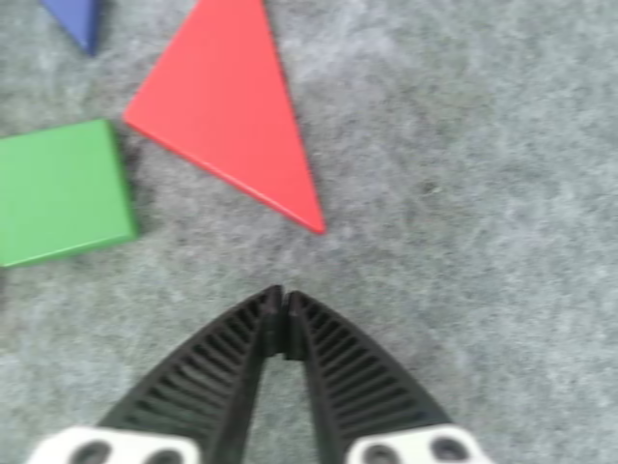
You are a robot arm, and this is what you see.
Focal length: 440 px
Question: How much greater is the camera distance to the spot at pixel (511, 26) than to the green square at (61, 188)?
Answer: The spot at pixel (511, 26) is farther from the camera than the green square at (61, 188) by 3.2 cm.

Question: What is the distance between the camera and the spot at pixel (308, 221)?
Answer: The depth of the spot at pixel (308, 221) is 13.2 cm.

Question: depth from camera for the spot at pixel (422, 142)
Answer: From where the picture was taken, the spot at pixel (422, 142) is about 14.4 cm away.

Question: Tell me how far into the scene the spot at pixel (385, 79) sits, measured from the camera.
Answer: Relative to the camera, the spot at pixel (385, 79) sits at a depth of 14.4 cm.

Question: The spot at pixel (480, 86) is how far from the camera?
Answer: The spot at pixel (480, 86) appears at a camera distance of 14.8 cm.

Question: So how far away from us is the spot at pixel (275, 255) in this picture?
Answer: The photo places the spot at pixel (275, 255) at a depth of 13.5 cm.

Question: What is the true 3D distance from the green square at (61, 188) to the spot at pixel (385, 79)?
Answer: Measured in 3D, the distance from the green square at (61, 188) to the spot at pixel (385, 79) is 10.3 cm.

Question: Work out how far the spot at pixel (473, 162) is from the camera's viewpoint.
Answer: The spot at pixel (473, 162) is at a depth of 14.5 cm.

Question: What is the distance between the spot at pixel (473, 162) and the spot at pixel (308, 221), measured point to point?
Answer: The distance from the spot at pixel (473, 162) to the spot at pixel (308, 221) is 5.9 cm.

